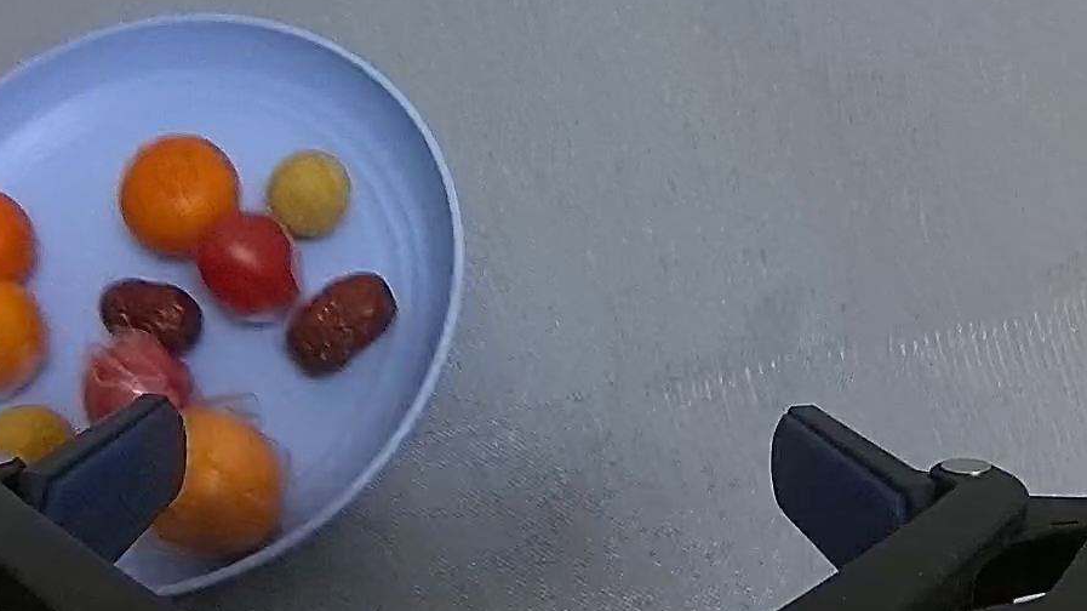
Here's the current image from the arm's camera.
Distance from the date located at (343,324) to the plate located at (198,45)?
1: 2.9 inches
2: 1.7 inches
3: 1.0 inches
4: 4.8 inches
4

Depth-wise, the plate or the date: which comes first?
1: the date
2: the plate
1

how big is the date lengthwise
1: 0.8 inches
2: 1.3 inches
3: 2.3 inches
2

